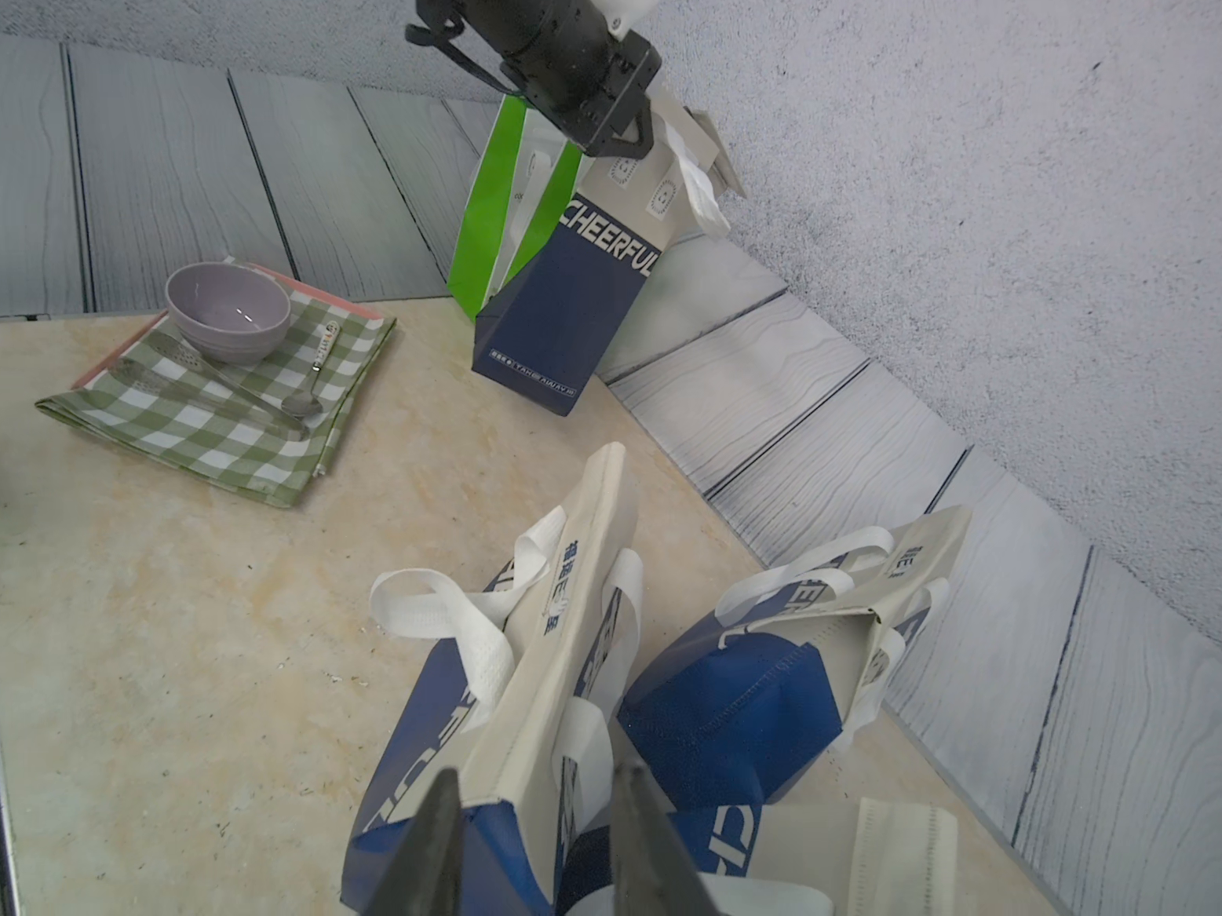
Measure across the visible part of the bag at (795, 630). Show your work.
True size ~ 13.4 cm
Opposite edges: (747, 579), (875, 715)
Size in pixels = sqrt((875 - 747)**2 + (715 - 579)**2) = 187 px
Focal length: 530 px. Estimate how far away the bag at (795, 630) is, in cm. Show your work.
Depth = focal length * true size / size in pixels = 530 * 13.4 / 187 = 38.0 cm
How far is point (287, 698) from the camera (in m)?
0.393
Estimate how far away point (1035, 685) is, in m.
0.506
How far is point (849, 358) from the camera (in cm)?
56.9
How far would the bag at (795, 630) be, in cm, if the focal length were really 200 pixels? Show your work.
Depth = focal length * true size / size in pixels = 200 * 13.4 / 187 = 14.3 cm
